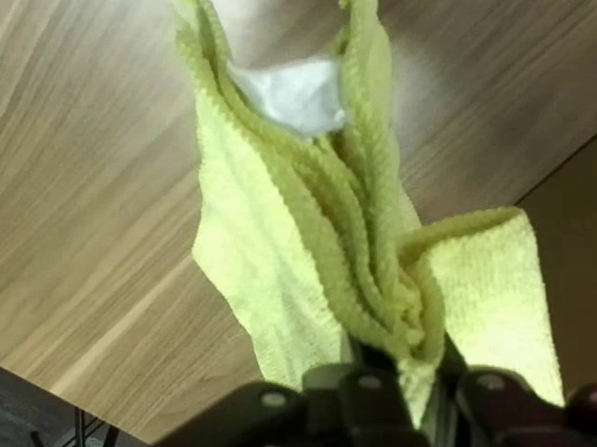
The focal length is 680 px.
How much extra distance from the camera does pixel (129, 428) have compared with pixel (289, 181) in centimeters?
Taking pixel (289, 181) as the reference, pixel (129, 428) is farther away by 42.0 cm.
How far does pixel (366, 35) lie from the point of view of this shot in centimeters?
Seen from the camera, pixel (366, 35) lies at a depth of 16.5 cm.
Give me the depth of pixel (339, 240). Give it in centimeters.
The distance from the camera to pixel (339, 240) is 16.4 cm.
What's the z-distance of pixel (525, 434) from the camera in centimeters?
The camera sees pixel (525, 434) at a depth of 10.4 cm.
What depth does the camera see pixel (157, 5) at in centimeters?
Pixel (157, 5) has a depth from the camera of 37.4 cm.
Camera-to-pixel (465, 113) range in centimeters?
From where the picture was taken, pixel (465, 113) is about 40.7 cm away.
